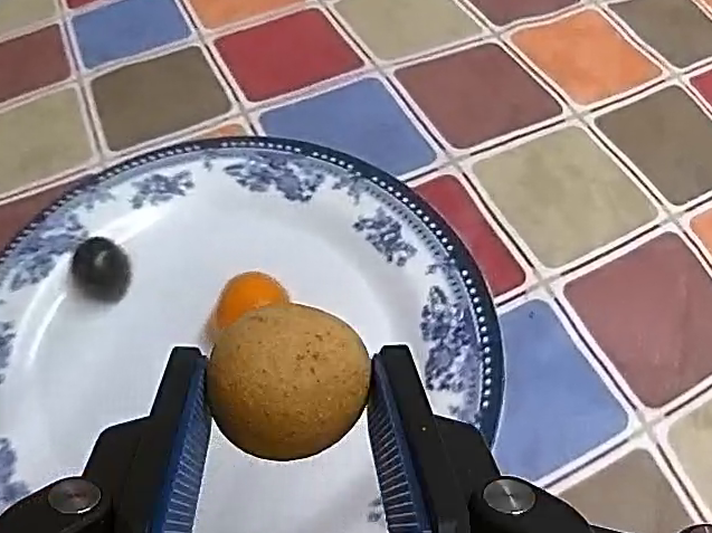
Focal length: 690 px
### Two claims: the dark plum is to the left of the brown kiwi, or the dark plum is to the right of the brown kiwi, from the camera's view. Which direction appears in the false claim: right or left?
Right

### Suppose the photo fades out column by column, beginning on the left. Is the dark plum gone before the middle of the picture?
Yes

